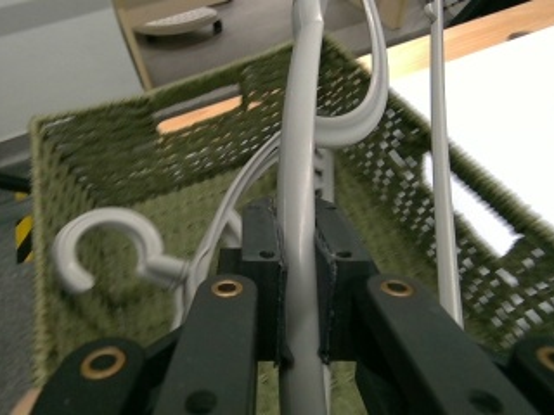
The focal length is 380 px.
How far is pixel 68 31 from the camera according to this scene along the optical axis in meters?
1.130

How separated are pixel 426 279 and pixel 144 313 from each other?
0.742 ft

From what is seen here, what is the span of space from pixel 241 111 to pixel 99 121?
127mm

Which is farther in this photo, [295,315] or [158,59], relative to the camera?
[158,59]

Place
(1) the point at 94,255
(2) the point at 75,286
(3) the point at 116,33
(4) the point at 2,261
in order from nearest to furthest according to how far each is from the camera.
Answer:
(2) the point at 75,286 → (1) the point at 94,255 → (4) the point at 2,261 → (3) the point at 116,33

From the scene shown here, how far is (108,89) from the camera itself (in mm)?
1309

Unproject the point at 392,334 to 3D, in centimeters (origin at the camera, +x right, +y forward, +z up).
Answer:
(1.9, 6.3, -2.1)

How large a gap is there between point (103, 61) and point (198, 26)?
62.2 centimetres

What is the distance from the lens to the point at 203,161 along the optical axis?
1.213ft

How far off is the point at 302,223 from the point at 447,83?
45.9 cm

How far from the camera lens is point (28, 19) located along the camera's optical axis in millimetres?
1057

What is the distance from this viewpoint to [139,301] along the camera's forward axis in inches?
11.91

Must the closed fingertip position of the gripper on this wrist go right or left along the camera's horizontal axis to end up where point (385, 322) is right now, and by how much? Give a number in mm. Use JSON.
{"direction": "right", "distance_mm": 17}

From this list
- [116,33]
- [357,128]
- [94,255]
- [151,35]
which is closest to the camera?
[357,128]

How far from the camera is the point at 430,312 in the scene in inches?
2.70

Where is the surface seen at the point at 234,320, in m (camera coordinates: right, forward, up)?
(-0.007, 0.064, -0.019)

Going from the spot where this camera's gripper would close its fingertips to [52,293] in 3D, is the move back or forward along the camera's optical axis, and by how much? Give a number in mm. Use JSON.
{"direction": "forward", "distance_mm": 81}

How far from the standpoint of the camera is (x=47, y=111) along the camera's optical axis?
1255 mm

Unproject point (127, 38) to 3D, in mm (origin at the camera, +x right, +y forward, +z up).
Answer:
(-510, 1239, 574)

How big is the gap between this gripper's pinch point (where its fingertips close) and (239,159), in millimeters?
283

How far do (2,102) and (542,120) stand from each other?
142.3 centimetres

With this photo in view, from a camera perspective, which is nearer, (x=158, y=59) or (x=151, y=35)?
(x=158, y=59)

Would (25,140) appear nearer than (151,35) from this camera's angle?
Yes

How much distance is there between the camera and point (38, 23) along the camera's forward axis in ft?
3.531

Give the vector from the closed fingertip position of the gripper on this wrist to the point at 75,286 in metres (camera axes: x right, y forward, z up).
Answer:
(-0.119, 0.096, -0.039)

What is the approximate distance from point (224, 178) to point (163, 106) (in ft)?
0.328

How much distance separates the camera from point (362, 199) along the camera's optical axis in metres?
0.356
